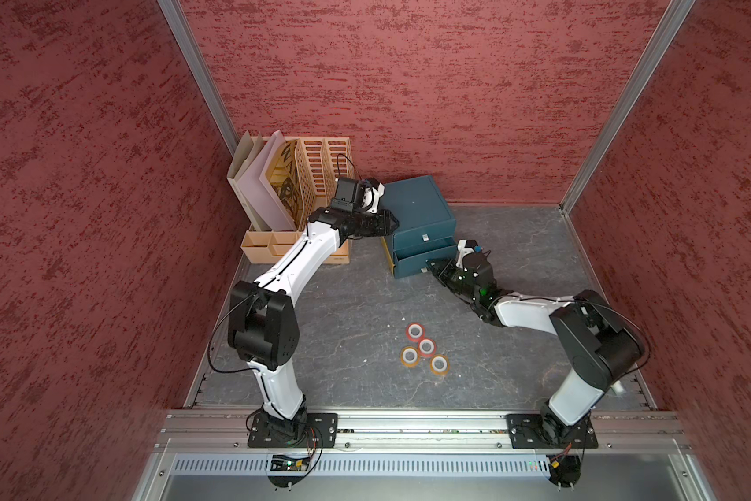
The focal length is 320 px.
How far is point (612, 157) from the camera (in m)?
1.02
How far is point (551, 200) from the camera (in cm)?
126.8
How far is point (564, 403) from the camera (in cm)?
62.1
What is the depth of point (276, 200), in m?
0.94
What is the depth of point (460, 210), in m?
1.22
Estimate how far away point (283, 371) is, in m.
0.57
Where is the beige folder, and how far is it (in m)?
(248, 148), 0.979 m
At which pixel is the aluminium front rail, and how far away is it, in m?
(381, 433), 0.767 m
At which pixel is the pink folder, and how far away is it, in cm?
(250, 182), 91.2 cm
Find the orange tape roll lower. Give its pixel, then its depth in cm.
(439, 365), 85.9 cm
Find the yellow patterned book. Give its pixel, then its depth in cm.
(286, 175), 102.9 cm
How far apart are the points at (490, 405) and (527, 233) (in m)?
0.61
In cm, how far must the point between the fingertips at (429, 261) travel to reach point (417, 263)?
4.2
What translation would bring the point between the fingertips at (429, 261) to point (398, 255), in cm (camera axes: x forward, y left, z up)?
-1.8, 9.0, 1.8
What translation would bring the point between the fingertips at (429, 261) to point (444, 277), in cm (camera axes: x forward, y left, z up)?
-9.5, -3.2, -3.5
